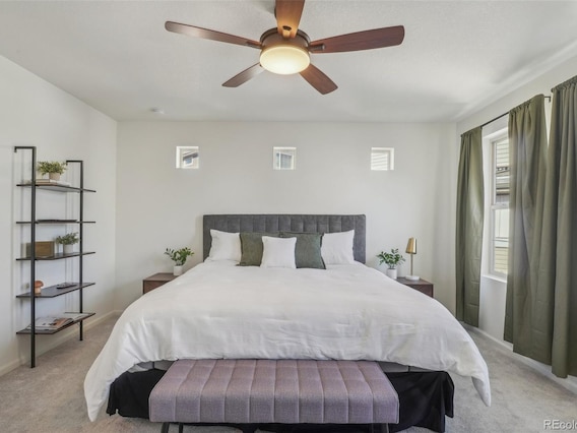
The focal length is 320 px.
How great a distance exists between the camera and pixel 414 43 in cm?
234

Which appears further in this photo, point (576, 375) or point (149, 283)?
point (149, 283)

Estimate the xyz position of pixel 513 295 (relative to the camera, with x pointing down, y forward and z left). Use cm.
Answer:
(72, 293, -206)

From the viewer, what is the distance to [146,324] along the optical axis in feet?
6.28

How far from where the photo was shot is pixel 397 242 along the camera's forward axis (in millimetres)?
4262

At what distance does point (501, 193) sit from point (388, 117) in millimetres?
1563

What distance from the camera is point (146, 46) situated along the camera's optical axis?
7.78 ft

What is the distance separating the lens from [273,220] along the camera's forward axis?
13.7 ft

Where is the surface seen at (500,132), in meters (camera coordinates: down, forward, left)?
(-0.90, 3.43, -2.27)

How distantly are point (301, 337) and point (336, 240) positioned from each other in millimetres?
2030

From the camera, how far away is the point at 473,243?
11.9 ft

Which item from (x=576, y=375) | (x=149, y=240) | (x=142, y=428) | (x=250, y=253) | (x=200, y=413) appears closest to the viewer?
(x=200, y=413)

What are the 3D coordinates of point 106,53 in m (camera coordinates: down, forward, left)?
(-1.28, 2.47, 1.43)

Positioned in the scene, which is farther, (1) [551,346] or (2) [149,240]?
(2) [149,240]

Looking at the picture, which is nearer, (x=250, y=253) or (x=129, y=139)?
(x=250, y=253)

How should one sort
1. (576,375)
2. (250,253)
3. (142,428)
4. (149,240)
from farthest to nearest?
(149,240), (250,253), (576,375), (142,428)

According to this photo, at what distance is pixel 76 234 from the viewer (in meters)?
3.37

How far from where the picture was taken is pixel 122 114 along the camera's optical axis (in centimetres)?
396

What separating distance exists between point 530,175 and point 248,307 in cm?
263

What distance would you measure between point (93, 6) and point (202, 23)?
651mm

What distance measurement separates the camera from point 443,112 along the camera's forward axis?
3.84 m

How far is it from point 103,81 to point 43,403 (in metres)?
2.71

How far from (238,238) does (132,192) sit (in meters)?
1.64
